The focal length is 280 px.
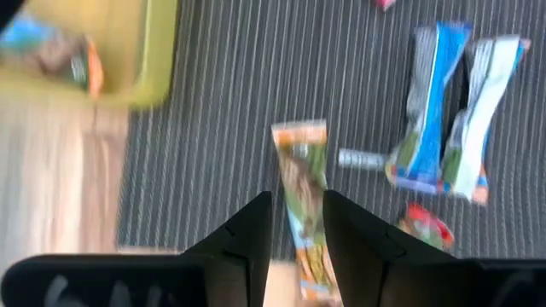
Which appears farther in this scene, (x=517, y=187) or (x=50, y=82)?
(x=517, y=187)

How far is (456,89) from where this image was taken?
230mm

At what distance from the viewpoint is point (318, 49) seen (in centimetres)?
21.9

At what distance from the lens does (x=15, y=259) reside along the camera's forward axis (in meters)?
0.199

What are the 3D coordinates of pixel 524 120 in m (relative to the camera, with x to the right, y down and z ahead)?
(0.216, -0.031, 0.236)

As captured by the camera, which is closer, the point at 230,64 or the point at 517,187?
the point at 230,64

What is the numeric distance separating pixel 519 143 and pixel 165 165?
0.297m

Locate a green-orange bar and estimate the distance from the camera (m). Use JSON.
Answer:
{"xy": [304, 196], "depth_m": 0.206}

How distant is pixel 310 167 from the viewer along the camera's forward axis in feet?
0.673

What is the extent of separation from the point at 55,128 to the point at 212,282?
0.746ft

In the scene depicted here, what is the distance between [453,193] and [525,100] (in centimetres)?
10.3

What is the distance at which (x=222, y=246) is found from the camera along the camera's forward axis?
6.3cm

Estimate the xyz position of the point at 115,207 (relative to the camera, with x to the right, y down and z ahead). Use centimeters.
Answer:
(-12.0, 3.8, 20.6)

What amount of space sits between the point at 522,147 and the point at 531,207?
0.054 m

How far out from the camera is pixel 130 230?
0.680ft

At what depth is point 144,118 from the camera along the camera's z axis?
20.7cm

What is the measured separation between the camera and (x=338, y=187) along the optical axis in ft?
0.731

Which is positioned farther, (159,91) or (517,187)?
(517,187)
